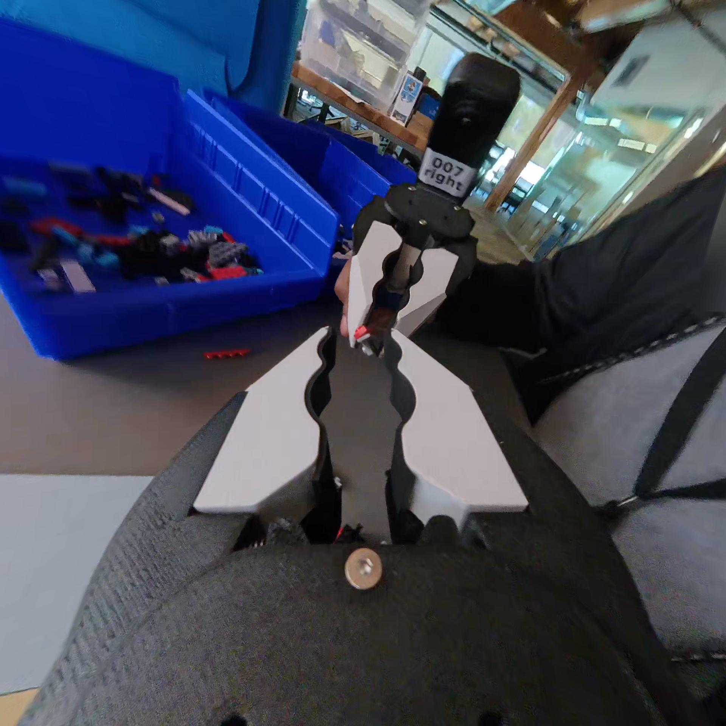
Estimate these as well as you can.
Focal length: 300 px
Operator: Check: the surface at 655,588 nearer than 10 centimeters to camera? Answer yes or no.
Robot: no
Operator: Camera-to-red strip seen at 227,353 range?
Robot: about 23.7 centimeters
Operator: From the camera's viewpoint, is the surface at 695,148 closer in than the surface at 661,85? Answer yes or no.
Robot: yes
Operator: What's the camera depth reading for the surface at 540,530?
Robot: about 5.9 centimeters
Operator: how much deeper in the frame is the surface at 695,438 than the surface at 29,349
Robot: about 4.7 centimeters
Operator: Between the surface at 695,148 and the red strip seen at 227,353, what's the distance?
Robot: about 515.0 centimeters
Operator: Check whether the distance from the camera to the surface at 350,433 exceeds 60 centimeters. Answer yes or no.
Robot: no
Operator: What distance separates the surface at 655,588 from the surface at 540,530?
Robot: about 27.3 centimeters
